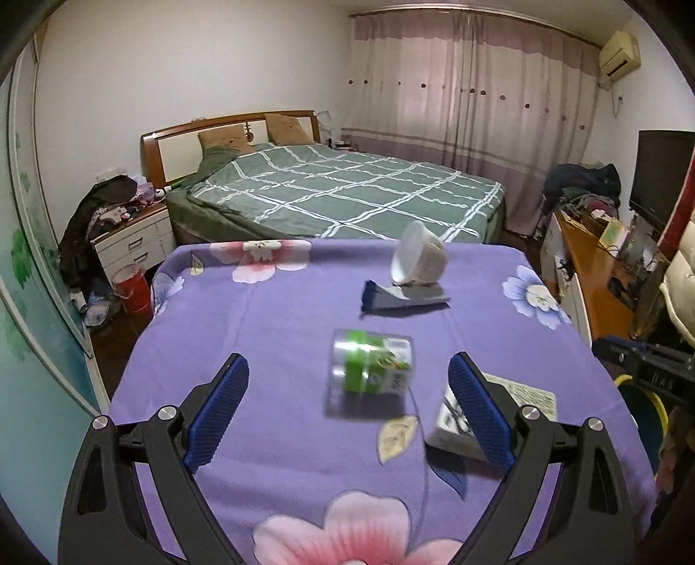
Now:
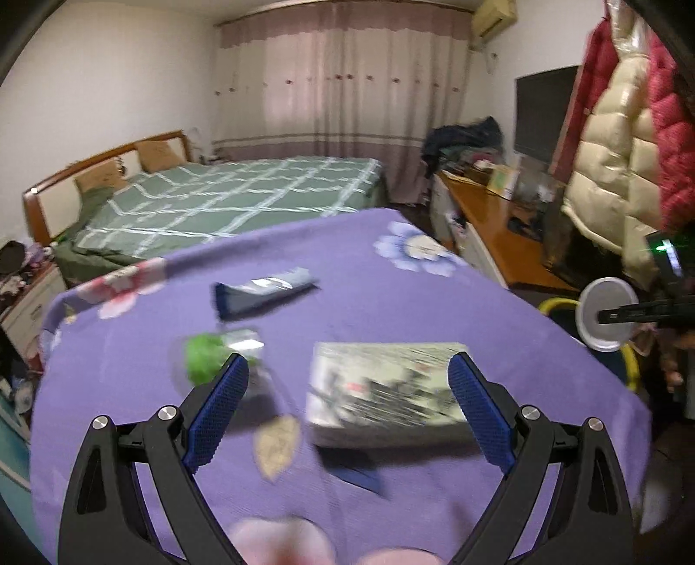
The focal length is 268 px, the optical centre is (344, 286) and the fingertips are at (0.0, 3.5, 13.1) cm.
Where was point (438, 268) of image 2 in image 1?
[547, 320]
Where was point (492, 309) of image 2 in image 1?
[582, 370]
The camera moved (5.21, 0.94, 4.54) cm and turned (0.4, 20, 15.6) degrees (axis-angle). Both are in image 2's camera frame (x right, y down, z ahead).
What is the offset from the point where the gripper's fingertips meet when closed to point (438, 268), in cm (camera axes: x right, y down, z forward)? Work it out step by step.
In image 1: (547, 320)
Lens distortion: too large to triangulate
Depth: about 34.5 cm
Right of the camera: about 12.6 cm
Down from the camera: about -2.4 cm
Offset = (right, down, depth) - fingertips = (12.6, -2.4, 34.5) - (0.0, 3.5, 13.1) = (12.6, -5.9, 21.4) cm
Between the fingers? no
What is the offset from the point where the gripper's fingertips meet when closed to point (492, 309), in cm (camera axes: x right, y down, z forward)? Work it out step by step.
In image 1: (582, 370)
Lens distortion: too large to triangulate
Depth: about 27.6 cm
Right of the camera: about 17.1 cm
Down from the camera: about 2.6 cm
Offset = (right, down, depth) - fingertips = (17.1, 2.6, 27.6) - (0.0, 3.5, 13.1) = (17.1, -0.9, 14.5) cm
Between the fingers? no
